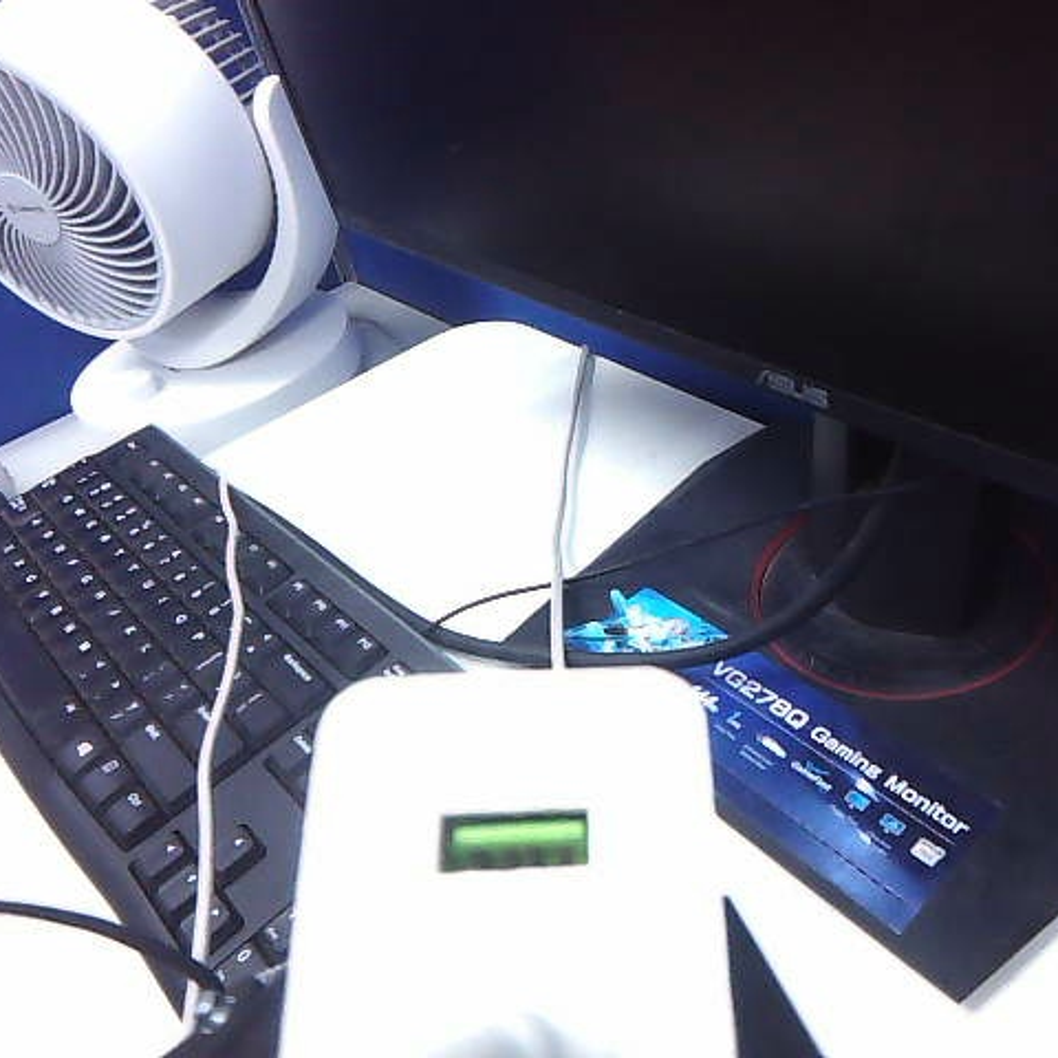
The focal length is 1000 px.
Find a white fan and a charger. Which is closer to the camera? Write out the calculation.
White fan: at (115, 199), depth ≈ 59.1 cm
Charger: at (501, 849), depth ≈ 8.2 cm
Depths: 8.2 < 59.1
Closer to the camera: charger
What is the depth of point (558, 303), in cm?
39.8
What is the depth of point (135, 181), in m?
0.567
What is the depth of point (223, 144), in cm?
60.7
